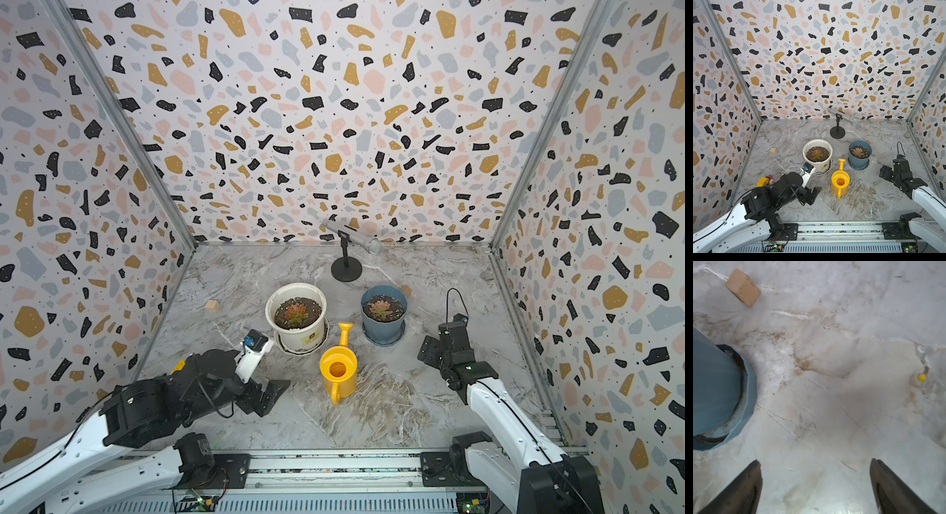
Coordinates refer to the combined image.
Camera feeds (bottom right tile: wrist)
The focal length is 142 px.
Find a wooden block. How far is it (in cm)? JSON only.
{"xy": [743, 287], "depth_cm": 20.0}
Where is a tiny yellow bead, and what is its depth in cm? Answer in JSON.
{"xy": [922, 377], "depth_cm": 14.5}
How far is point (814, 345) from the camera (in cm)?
18.4
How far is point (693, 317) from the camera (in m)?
0.25
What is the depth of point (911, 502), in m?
0.06
